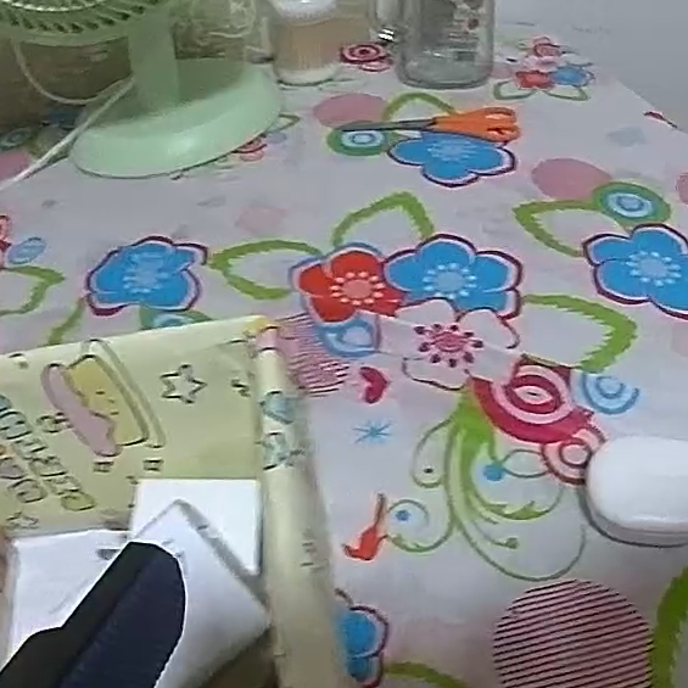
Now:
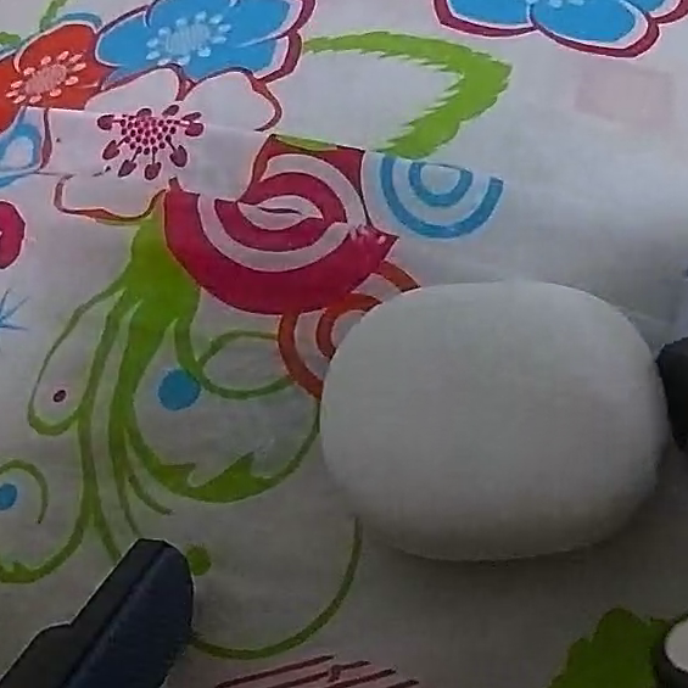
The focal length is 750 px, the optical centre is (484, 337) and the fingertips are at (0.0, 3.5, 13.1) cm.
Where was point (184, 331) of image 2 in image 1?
[492, 447]
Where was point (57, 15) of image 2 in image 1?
[344, 240]
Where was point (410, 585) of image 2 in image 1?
[609, 553]
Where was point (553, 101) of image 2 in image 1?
[660, 345]
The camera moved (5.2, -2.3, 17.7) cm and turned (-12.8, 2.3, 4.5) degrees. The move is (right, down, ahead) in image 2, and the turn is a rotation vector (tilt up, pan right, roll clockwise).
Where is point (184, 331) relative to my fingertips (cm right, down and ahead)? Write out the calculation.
In image 1: (492, 447)
Lens distortion: large, but it has little effect on this depth
Corrected for the turn = (492, 447) rotated by (12.8, -2.3, -4.5) degrees = (464, 279)
Shift in x = 464 - 184 = 280 px
Pixels from centre = 464 - 484 = -20 px
Depth = (focal length * move right - pixels from centre * move ahead) / shift = (750 * 5.2 - (-20) * 17.7) / 280 = (3900 - (-354)) / 280 = 4254 / 280 = 15.2 cm
Right of the camera: about -6.4 cm
Down from the camera: about -0.1 cm
From the fingertips = (right, down, depth) - fingertips = (-6.4, -0.1, 15.2) - (0.0, 3.5, 13.1) = (-6.4, -3.6, 2.1) cm
Between the fingers? no
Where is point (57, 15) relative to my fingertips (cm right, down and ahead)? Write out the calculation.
In image 1: (344, 240)
Lens distortion: too large to triangulate
Depth: about 22.1 cm
Right of the camera: about -15.4 cm
Down from the camera: about -11.7 cm
From the fingertips = (right, down, depth) - fingertips = (-15.4, -11.7, 22.1) - (0.0, 3.5, 13.1) = (-15.4, -15.2, 9.0) cm
Between the fingers? no
